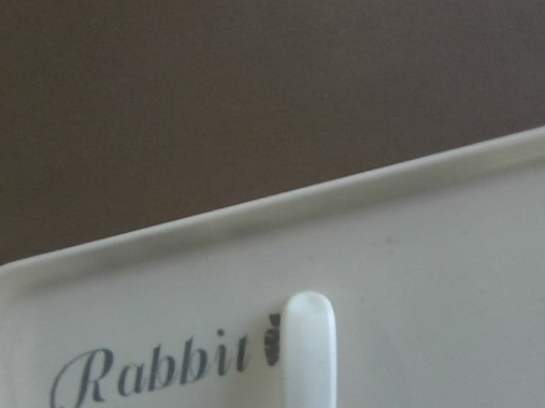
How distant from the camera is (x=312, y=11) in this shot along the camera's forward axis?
17.3 cm

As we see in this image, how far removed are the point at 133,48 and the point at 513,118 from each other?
0.13 m

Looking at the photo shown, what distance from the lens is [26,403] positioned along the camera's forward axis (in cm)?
17.3

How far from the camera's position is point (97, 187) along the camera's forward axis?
0.18 meters

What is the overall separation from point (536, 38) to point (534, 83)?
0.59 inches

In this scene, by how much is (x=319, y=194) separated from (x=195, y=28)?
0.247 feet

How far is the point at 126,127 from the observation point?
178mm

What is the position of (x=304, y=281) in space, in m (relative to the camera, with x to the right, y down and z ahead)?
(0.011, 0.026, 0.166)

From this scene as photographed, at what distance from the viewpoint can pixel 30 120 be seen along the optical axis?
0.599 ft

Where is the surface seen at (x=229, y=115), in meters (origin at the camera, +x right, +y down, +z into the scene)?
(-0.015, -0.031, 0.174)

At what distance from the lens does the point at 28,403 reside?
0.567 feet

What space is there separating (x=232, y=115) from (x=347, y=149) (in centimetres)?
4.2

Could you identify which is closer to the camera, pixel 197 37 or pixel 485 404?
pixel 485 404

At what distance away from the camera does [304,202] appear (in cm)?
16.3

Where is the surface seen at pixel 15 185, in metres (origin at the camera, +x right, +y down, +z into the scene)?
(-0.095, -0.007, 0.182)

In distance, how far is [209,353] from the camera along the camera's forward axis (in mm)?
168

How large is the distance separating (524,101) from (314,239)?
3.22 inches

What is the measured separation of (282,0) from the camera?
175mm

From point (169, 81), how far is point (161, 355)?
9.7 centimetres
